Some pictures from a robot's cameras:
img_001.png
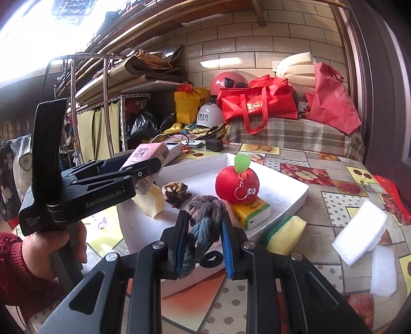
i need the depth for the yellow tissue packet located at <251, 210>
22.3 cm

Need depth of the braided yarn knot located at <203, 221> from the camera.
10.0 cm

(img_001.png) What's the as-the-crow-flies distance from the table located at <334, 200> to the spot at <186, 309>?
34.7 cm

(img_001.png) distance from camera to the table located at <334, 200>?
26.0 cm

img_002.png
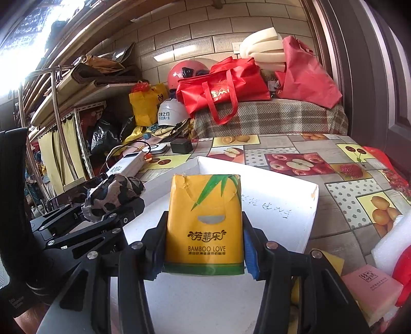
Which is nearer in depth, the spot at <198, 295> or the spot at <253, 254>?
the spot at <253, 254>

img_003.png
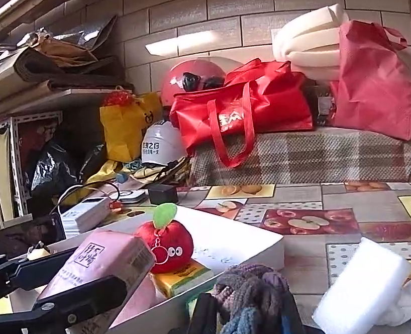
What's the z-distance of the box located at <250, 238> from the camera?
38.9 cm

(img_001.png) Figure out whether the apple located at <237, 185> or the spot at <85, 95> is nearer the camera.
the apple located at <237, 185>

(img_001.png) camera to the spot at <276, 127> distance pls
68.1 cm

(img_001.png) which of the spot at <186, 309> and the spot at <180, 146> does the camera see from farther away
the spot at <180, 146>

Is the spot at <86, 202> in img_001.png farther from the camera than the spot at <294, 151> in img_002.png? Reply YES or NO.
NO

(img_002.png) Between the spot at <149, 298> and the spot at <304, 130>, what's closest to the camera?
the spot at <149, 298>

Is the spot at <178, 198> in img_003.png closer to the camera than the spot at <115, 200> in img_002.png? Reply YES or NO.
NO

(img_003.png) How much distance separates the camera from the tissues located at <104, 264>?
16.7 cm

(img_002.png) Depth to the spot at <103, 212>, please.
13.0 cm

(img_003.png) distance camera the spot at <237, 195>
69.5 cm

